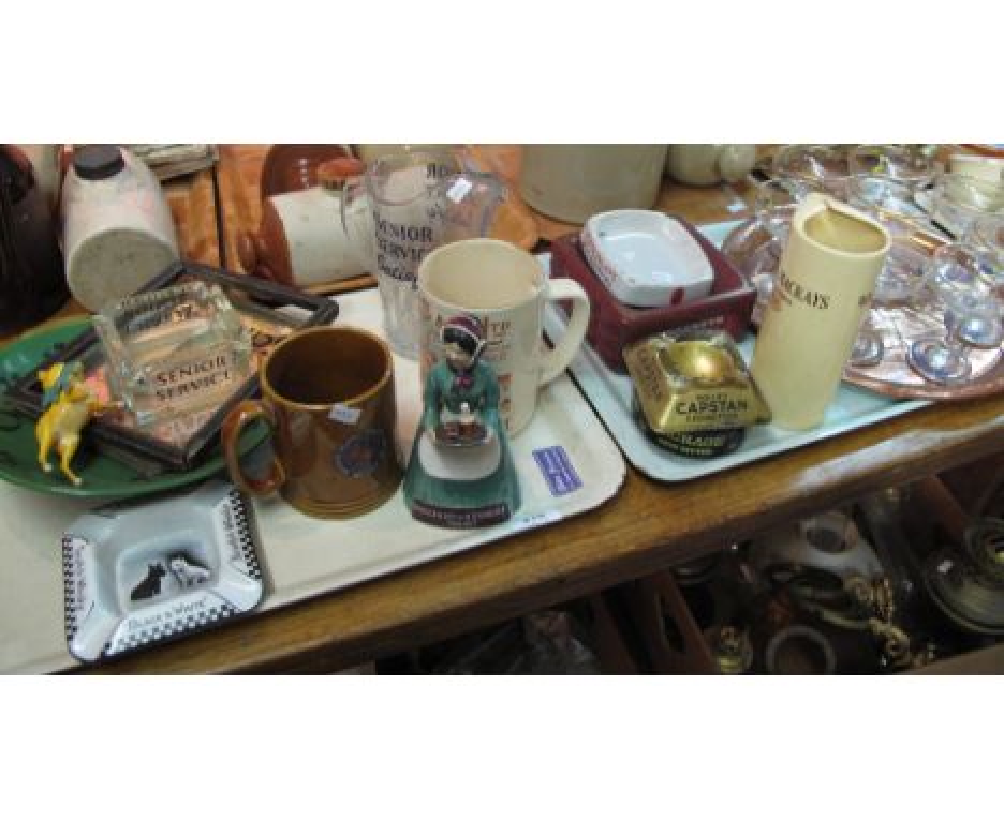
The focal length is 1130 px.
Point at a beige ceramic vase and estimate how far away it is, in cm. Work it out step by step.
Location: (816, 307)
Opposite edges: (784, 425), (846, 206)
Span in the image = √((846 - 784)² + (425 - 206)²) = 228 px
Real span ≈ 17.2 cm
Distance from the camera = focal length · real span / span in the image = 1130 · 17.2 / 228 = 85.2 cm
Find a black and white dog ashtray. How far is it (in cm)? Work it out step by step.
Location: (157, 571)
Opposite edges: (67, 609), (252, 530)
Span in the image = √((252 - 67)² + (609 - 530)²) = 201 px
Real span ≈ 14.2 cm
Distance from the camera = focal length · real span / span in the image = 1130 · 14.2 / 201 = 79.8 cm
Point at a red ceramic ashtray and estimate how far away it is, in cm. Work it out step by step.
Location: (655, 318)
Opposite edges: (552, 275), (754, 303)
Span in the image = √((754 - 552)² + (303 - 275)²) = 204 px
Real span ≈ 17.1 cm
Distance from the camera = focal length · real span / span in the image = 1130 · 17.1 / 204 = 94.7 cm
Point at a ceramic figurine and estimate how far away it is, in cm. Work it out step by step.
Location: (462, 440)
Opposite edges: (462, 316), (462, 528)
Span in the image = 528 - 316 = 212 px
Real span ≈ 15.3 cm
Distance from the camera = focal length · real span / span in the image = 1130 · 15.3 / 212 = 81.6 cm
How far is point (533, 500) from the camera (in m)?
0.860
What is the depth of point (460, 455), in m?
0.809
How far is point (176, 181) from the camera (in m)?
1.188
